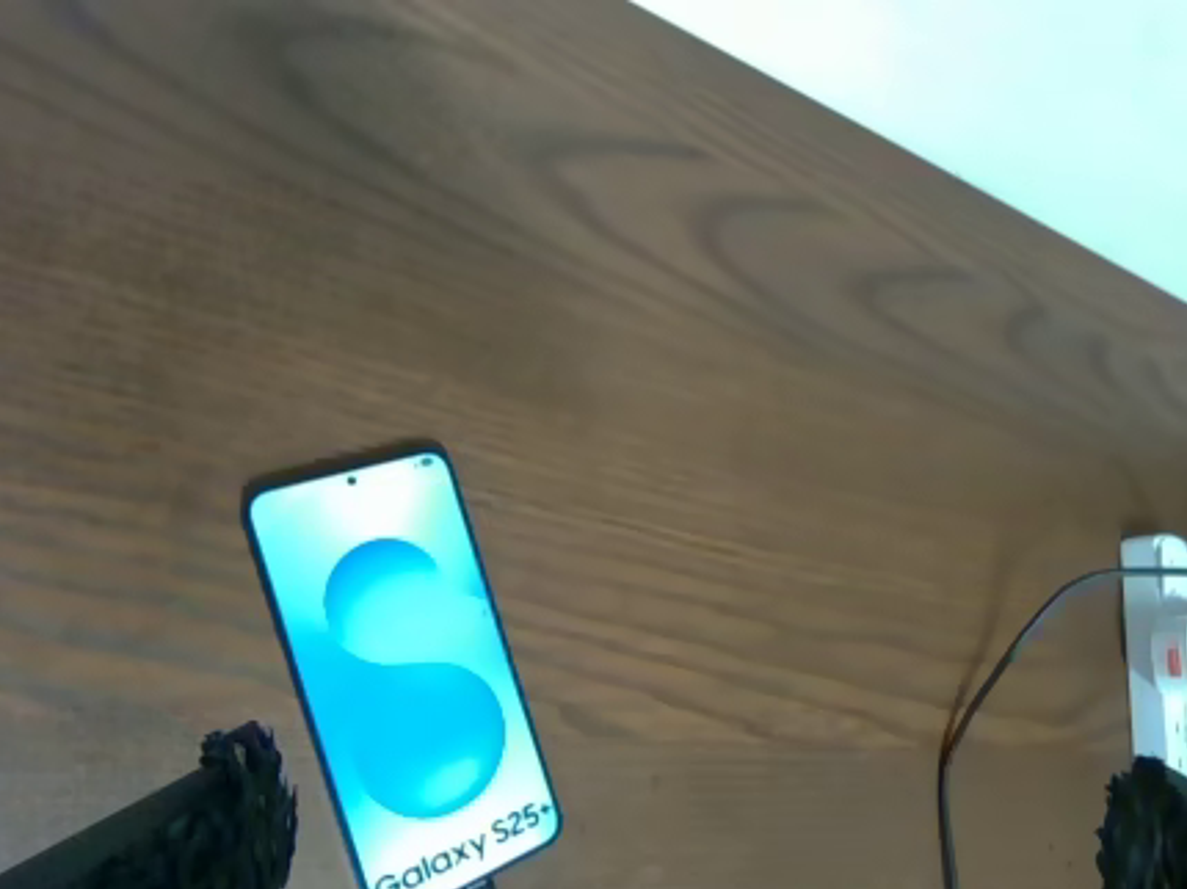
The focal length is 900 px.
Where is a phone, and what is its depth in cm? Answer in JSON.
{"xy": [379, 597], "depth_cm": 31.9}
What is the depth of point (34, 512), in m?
0.27
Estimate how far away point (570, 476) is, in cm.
37.9
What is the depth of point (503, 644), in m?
0.34
